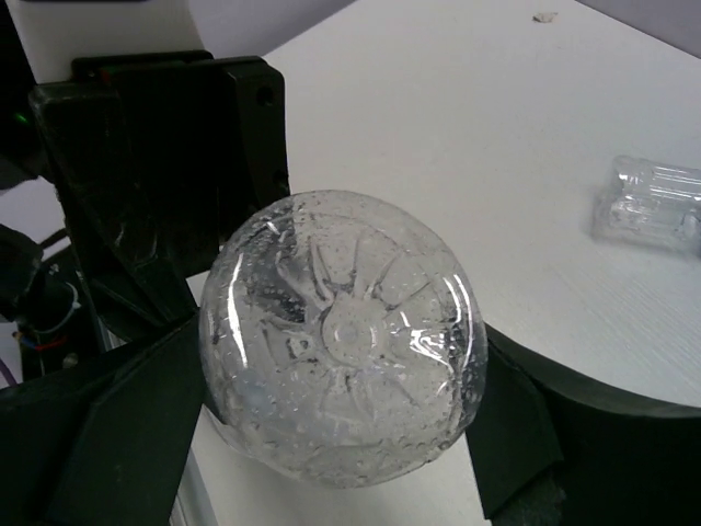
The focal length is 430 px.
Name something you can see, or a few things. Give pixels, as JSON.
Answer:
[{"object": "clear bottle", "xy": [652, 202]}]

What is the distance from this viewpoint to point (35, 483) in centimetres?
6.6

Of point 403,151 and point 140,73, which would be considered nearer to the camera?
point 140,73

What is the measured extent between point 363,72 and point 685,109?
0.396 metres

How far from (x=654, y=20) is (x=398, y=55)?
1.039 ft

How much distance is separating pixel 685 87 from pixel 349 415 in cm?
58.2

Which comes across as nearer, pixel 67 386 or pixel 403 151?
pixel 67 386

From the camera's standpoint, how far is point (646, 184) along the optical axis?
16.82 inches

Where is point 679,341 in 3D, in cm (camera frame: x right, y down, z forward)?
(27.4, 6.0, 35.3)

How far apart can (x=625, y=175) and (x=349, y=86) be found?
0.374 meters

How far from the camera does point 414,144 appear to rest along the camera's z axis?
0.530 m

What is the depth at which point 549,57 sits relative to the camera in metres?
0.546

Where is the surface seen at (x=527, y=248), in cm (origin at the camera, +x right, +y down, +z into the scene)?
(17.6, -2.1, 42.7)

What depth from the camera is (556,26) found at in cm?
56.9

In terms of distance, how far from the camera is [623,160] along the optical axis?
447 mm

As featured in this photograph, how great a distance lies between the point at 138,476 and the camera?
9.7 cm

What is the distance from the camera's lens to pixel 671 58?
49.7 centimetres

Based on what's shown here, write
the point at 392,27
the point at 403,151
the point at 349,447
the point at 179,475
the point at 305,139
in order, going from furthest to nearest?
1. the point at 392,27
2. the point at 305,139
3. the point at 403,151
4. the point at 179,475
5. the point at 349,447
